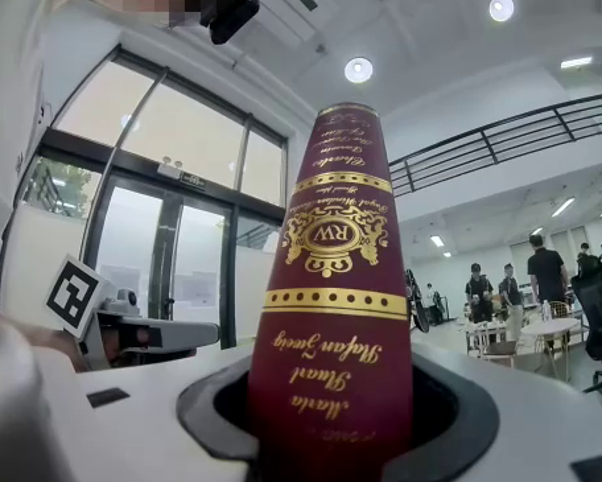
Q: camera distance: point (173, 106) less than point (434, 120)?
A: Yes
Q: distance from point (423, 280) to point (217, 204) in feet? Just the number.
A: 25.0
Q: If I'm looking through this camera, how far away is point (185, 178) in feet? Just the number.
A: 7.9
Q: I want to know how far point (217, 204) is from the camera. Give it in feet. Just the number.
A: 9.1
